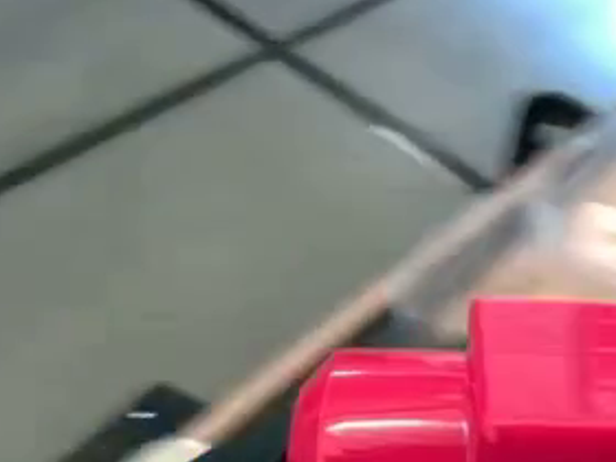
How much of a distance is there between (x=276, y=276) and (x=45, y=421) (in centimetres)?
55.2

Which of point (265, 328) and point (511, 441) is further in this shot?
point (265, 328)

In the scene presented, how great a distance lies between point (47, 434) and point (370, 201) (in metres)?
0.896

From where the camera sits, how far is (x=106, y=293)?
1.708m

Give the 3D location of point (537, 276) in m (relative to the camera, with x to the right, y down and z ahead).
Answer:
(0.181, 0.035, 0.541)

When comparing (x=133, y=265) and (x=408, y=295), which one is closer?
(x=408, y=295)

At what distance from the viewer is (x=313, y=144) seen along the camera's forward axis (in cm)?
202.6

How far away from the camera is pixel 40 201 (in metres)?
1.933

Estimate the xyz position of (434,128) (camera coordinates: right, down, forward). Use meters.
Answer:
(0.366, -0.293, 2.043)

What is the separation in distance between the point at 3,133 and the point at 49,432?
3.143 feet

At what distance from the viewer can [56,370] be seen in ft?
5.165

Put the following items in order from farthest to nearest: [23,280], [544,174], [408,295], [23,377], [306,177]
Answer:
1. [306,177]
2. [23,280]
3. [23,377]
4. [544,174]
5. [408,295]

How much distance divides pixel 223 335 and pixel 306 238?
0.329 meters

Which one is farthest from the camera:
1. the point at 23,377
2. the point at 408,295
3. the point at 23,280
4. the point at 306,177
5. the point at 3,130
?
the point at 3,130

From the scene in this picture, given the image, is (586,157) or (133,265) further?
(133,265)

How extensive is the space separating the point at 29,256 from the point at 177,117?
22.59 inches

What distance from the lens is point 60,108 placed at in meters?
2.183

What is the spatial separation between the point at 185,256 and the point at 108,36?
987mm

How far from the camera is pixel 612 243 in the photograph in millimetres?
529

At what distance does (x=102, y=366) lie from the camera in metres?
1.574

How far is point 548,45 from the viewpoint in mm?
2298

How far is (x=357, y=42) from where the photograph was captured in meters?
2.363

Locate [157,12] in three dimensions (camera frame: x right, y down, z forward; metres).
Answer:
(-0.465, -0.703, 2.522)
